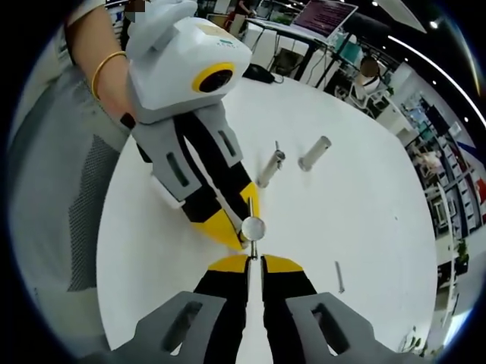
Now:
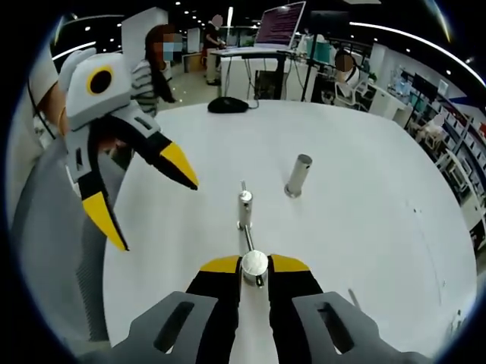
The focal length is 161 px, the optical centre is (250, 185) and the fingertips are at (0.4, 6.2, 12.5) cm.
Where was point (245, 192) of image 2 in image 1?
[281, 152]
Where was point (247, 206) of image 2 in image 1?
[279, 163]
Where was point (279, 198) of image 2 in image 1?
[293, 167]
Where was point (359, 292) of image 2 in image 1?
[345, 271]
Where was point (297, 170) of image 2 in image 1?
[317, 147]
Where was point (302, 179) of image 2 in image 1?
[316, 157]
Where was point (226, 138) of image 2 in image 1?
[252, 102]
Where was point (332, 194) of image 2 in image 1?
[335, 179]
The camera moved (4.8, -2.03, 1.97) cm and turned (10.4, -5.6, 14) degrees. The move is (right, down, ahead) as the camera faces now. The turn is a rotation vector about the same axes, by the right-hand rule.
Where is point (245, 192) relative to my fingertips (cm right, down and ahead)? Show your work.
Match in image 1: (281, 152)
Lens distortion: small
Without the rotation = (281, 152) rotated by (-10.4, 5.6, -14) degrees = (291, 173)
Shift in x = 291 - 245 = 46 px
Pixels from centre = 291 - 250 = 41 px
Depth = (focal length · move right - pixels from centre · move ahead) / shift = (161 · 4.8 - 41 · 1.97) / 46 = (772.8 - 80.77) / 46 = 692.03 / 46 = 15.0 cm
Right of the camera = (x - centre x) · depth / focal length = (245 - 250) · 15.0 / 161 = -0.5 cm
Down from the camera = (y - centre y) · depth / focal length = (192 - 185) · 15.0 / 161 = 0.7 cm
From the fingertips = (right, down, depth) - fingertips = (-0.5, 0.7, 15.0) - (0.4, 6.2, 12.5) = (-0.9, -5.5, 2.5) cm
Between the fingers? no
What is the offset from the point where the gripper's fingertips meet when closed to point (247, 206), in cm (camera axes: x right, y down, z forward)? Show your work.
Match in image 1: (279, 163)
Lens distortion: small
Without the rotation = (279, 163) rotated by (-10.4, 5.6, -14) degrees = (292, 184)
Shift in x = 292 - 247 = 45 px
Pixels from centre = 292 - 250 = 42 px
Depth = (focal length · move right - pixels from centre · move ahead) / shift = (161 · 4.8 - 42 · 1.97) / 45 = (772.8 - 82.74) / 45 = 690.06 / 45 = 15.3 cm
Right of the camera = (x - centre x) · depth / focal length = (247 - 250) · 15.3 / 161 = -0.3 cm
Down from the camera = (y - centre y) · depth / focal length = (206 - 185) · 15.3 / 161 = 2.0 cm
From the fingertips = (right, down, depth) - fingertips = (-0.3, 2.0, 15.3) - (0.4, 6.2, 12.5) = (-0.7, -4.2, 2.8) cm
Between the fingers? no
